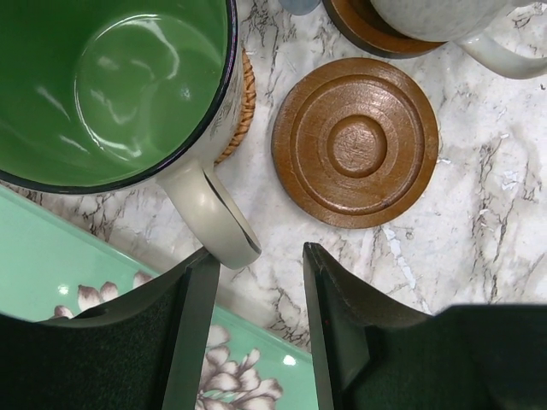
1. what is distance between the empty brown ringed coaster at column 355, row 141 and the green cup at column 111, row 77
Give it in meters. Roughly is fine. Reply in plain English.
It comes to 0.15 metres.
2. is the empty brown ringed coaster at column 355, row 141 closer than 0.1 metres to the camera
No.
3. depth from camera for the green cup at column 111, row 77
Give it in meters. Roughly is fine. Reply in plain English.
I'd estimate 0.17 metres.
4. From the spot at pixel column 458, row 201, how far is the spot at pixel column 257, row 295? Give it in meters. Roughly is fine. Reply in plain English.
I get 0.16 metres.
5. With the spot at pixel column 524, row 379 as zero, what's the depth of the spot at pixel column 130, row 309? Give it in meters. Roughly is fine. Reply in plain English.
The spot at pixel column 130, row 309 sits 0.05 metres further back.
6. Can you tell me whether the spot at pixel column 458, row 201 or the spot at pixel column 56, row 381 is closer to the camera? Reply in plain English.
The spot at pixel column 56, row 381 is closest.
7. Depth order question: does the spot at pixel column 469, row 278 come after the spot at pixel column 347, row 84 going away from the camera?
Yes.
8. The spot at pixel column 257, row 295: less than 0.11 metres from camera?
No.
